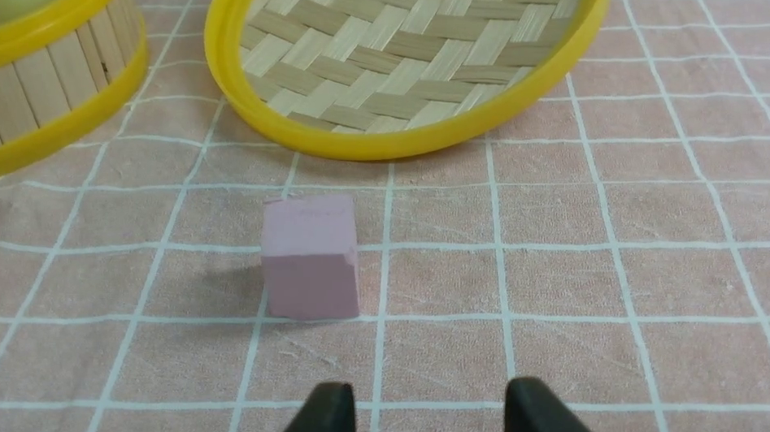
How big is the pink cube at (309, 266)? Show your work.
True size ≈ 4.8 cm
Opposite edges: (306, 198), (313, 319)
Size in pixels = √((313 − 306)² + (319 − 198)²) = 121 px
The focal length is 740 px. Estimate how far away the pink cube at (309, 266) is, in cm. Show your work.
Distance = focal length × true size / size in pixels = 740 × 4.8 / 121 = 29.4 cm
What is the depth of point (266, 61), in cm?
42.5
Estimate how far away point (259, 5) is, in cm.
44.6
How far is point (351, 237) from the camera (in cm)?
27.3
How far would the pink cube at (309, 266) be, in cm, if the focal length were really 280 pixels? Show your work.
Distance = focal length × true size / size in pixels = 280 × 4.8 / 121 = 11.1 cm
